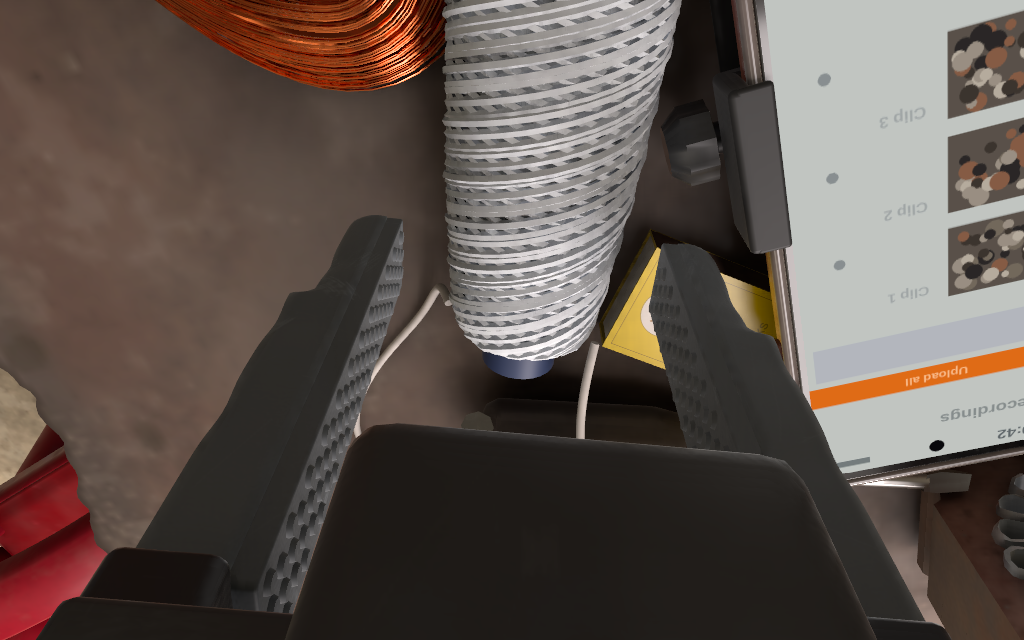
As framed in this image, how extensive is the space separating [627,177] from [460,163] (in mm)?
38

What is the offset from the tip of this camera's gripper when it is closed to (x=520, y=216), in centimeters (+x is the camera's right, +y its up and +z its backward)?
(-0.2, 1.0, 0.2)

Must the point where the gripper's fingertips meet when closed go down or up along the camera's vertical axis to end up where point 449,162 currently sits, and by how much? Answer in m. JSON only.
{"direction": "up", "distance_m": 0.024}

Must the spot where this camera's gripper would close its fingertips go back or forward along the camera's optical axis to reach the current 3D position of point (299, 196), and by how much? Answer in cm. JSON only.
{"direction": "forward", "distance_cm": 4.2}

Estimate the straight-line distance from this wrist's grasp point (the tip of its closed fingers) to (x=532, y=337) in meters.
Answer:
0.03

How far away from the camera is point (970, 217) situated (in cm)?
17.0

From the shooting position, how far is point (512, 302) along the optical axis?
0.591 feet

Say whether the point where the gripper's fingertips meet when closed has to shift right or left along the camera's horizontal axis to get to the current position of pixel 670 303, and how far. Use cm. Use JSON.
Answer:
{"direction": "right", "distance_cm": 2.8}

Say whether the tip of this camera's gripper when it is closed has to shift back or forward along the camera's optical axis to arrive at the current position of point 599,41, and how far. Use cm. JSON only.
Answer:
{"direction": "back", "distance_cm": 2.5}

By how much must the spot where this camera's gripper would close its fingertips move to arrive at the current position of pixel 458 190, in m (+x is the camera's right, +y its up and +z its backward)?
(-0.016, 0.018, -0.006)

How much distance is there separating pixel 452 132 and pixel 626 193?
42 millimetres

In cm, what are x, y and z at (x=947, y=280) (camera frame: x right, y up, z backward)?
(10.4, 0.9, -17.8)

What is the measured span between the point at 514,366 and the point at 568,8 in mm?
96

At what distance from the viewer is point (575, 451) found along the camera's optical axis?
4.9cm

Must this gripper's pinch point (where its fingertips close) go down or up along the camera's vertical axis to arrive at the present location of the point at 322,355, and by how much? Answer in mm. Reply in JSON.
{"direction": "down", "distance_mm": 18}

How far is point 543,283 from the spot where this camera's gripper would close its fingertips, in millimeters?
10

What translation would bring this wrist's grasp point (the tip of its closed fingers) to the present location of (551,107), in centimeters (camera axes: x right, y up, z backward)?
(0.4, 3.0, 1.8)

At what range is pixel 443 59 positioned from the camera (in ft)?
0.62

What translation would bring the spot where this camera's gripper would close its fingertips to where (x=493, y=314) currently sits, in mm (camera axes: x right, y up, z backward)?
(-8, -11, -17)

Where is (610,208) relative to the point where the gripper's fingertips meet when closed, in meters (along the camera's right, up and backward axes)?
(0.018, 0.013, -0.001)
